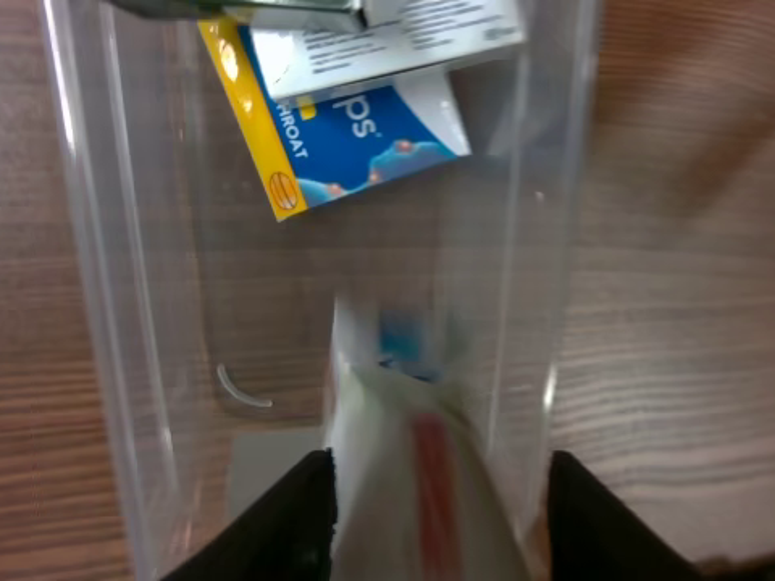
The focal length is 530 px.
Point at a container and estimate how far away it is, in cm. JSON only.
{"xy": [212, 281], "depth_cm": 23.0}
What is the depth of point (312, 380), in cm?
25.6
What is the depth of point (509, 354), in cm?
28.2
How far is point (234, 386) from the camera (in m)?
0.246
